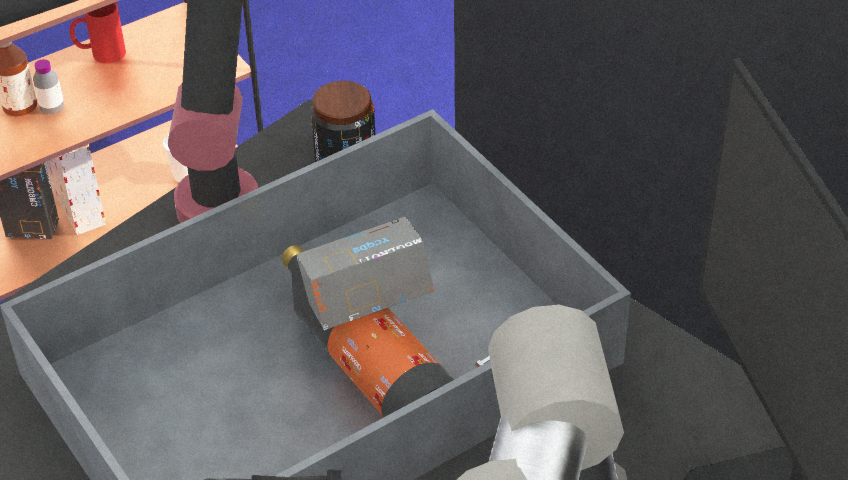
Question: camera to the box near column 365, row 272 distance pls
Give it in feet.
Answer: around 6.0 ft

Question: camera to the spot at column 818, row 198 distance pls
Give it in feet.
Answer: around 4.9 ft

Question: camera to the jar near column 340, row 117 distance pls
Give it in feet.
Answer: around 6.9 ft

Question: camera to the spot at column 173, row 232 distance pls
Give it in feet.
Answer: around 6.4 ft

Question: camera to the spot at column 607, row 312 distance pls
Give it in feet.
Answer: around 6.1 ft

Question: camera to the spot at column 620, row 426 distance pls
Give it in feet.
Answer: around 4.7 ft

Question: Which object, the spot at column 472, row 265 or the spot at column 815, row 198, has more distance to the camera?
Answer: the spot at column 472, row 265

